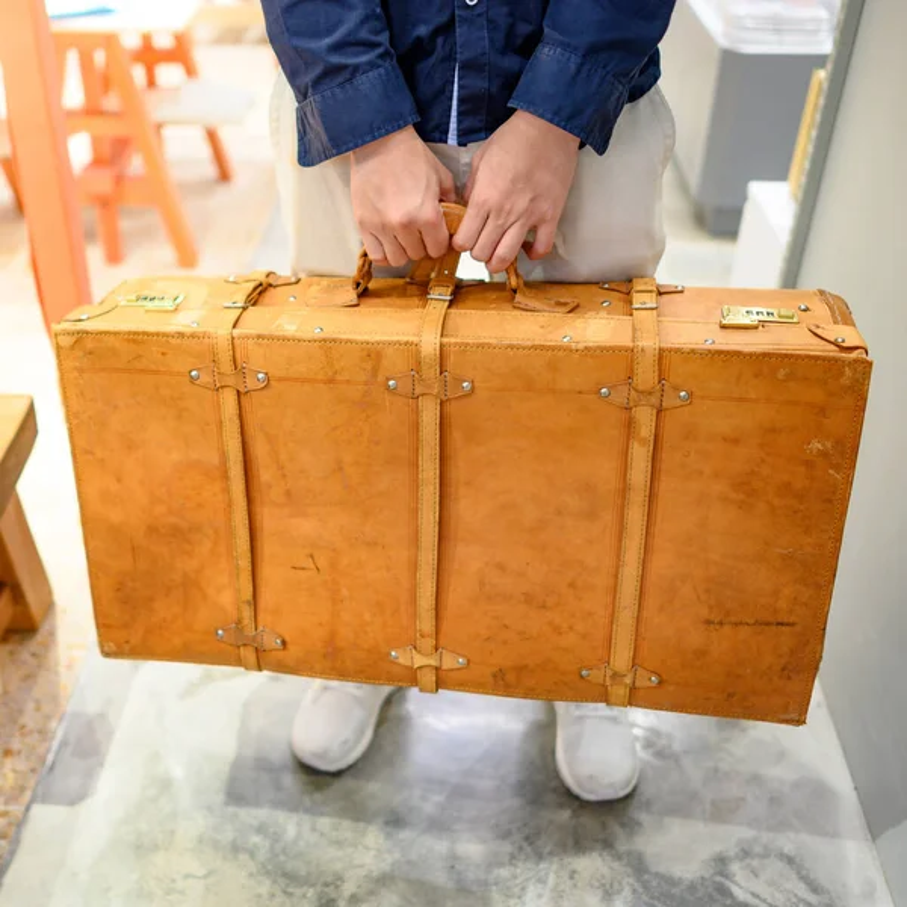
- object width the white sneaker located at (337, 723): 9 centimetres
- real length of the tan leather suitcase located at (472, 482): 76 centimetres
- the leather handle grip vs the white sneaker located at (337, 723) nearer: the leather handle grip
